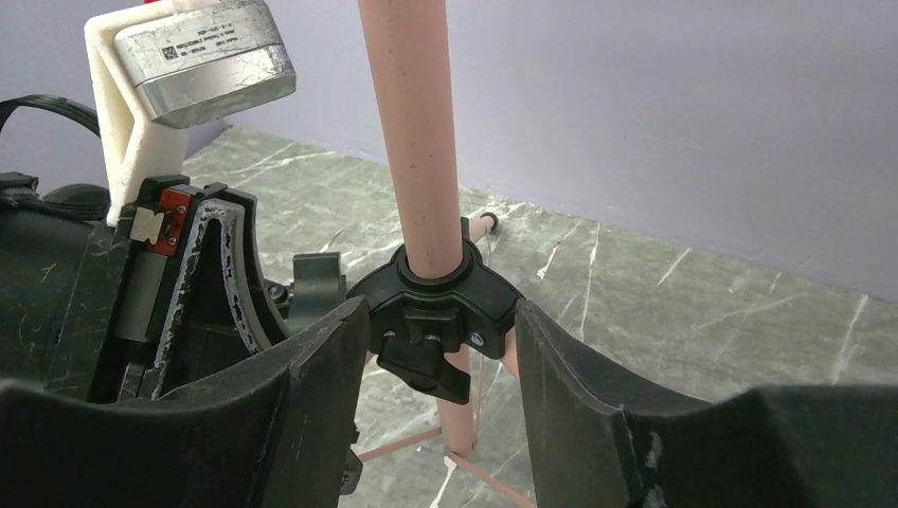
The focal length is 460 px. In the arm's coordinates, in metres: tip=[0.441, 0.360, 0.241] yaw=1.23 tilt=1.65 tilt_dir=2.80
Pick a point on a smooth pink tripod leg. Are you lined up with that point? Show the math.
Smooth pink tripod leg: pixel (403, 23)
Spot straight below the gripper: (440, 316)
Offset right in the picture ≈ 0.000 m
Offset up in the picture ≈ 0.014 m
Picture right, in the arm's axes = (cos(yaw), sin(yaw)) = (cos(1.23), sin(1.23)) = (0.334, 0.942)
Picture up, in the arm's axes = (-sin(yaw), cos(yaw)) = (-0.942, 0.334)
Move = offset right * picture right + offset up * picture up = 0.000 * (0.334, 0.942) + 0.014 * (-0.942, 0.334) = (-0.013, 0.005) m
New position = tip + move = (0.441, 0.360) + (-0.013, 0.005) = (0.428, 0.365) m
Length of the move = sqrt((-0.013)^2 + 0.005^2) = 0.014 m
Lined up (within 0.02 m)? 0.014 < 0.02, so yes
